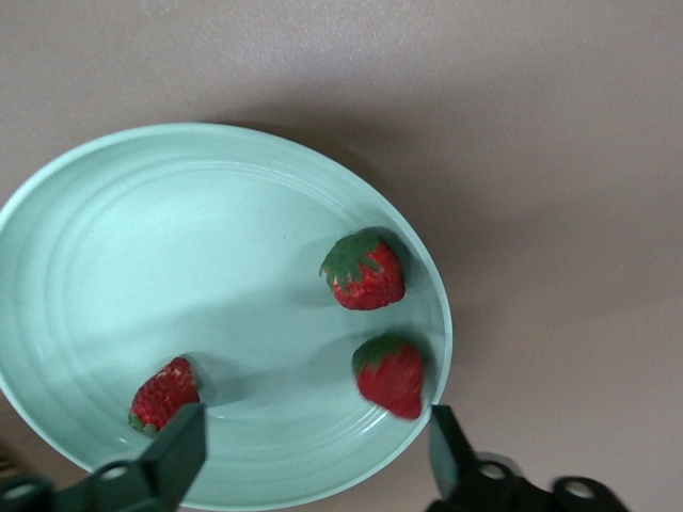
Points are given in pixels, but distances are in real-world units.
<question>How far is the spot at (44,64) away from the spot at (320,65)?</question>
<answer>About 10.3cm, straight-line.</answer>
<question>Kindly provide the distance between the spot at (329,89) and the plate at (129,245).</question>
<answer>About 10.8cm apart.</answer>
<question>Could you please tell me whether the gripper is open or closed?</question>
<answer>The gripper is open.</answer>
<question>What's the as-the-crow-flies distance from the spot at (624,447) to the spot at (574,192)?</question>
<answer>Approximately 16.9cm.</answer>
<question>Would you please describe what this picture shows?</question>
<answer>Three red strawberries with green leaves sit on a light mint-green plate on a plain surface, with two dark gripper fingers reaching in from the bottom edge.</answer>
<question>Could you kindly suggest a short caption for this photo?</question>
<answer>Strawberries on a mint-green plate</answer>
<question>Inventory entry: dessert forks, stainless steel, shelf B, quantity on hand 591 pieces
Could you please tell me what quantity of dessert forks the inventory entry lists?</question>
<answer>The entry lists 591 pieces on hand.</answer>
